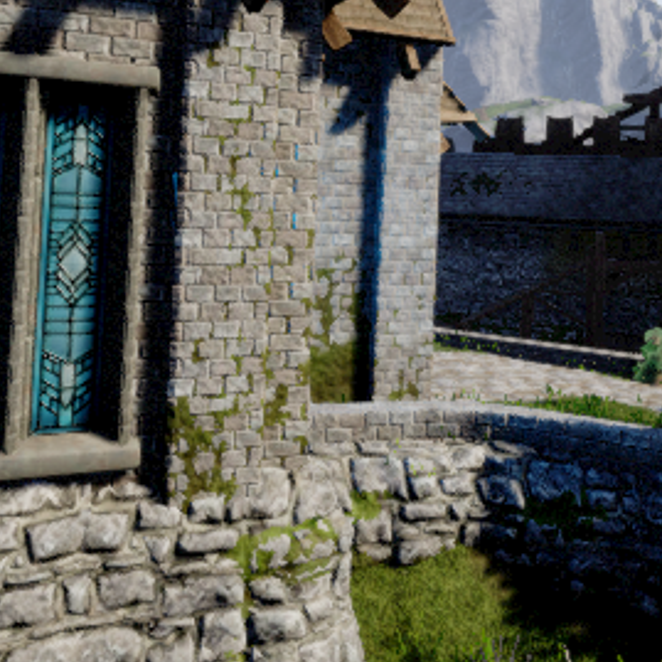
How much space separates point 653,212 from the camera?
30129 millimetres

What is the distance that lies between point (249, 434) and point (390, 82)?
594cm

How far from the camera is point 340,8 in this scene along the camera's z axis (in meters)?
11.0

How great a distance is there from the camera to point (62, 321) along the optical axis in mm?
7989

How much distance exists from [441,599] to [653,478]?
117 inches

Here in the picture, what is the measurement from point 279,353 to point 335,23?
4.13 metres

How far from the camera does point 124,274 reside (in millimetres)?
7964

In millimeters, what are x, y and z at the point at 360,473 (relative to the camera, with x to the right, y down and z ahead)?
(390, 1672, 10380)

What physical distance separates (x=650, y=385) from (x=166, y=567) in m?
12.4

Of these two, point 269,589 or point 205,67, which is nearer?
point 205,67

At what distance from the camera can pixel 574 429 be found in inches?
417

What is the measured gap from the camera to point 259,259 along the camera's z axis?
8226 mm

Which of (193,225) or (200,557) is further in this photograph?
(200,557)

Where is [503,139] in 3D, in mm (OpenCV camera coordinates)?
(7386, -8237, 32446)

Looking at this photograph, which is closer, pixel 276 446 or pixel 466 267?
pixel 276 446

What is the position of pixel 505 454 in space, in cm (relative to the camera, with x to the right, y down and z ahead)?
(233, 153, 1087)

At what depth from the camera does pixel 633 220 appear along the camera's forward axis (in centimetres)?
3036

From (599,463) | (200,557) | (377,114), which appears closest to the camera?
(200,557)

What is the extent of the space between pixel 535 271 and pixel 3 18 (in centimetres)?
2784

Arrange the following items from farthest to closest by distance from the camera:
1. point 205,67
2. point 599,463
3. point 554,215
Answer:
point 554,215, point 599,463, point 205,67

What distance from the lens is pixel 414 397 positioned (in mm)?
12670

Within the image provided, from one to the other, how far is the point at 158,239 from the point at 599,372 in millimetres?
13135

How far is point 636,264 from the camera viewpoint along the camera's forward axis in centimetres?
2780
